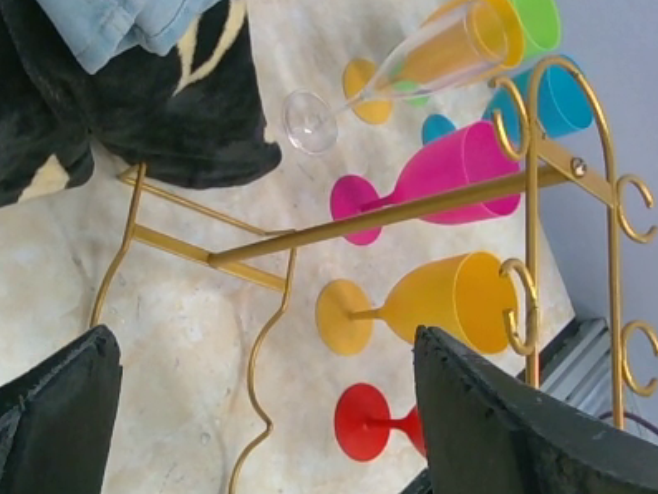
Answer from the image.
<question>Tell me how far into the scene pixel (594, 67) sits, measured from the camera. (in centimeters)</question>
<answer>~86.2 centimeters.</answer>
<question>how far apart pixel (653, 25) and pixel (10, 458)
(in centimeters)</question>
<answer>~88.2 centimeters.</answer>
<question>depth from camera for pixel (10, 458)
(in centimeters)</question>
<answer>~8.3 centimeters.</answer>
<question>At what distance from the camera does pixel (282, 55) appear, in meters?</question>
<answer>~0.653 meters.</answer>
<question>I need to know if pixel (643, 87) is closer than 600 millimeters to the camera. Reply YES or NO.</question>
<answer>NO.</answer>
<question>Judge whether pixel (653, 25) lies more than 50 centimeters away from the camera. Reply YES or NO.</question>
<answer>YES.</answer>
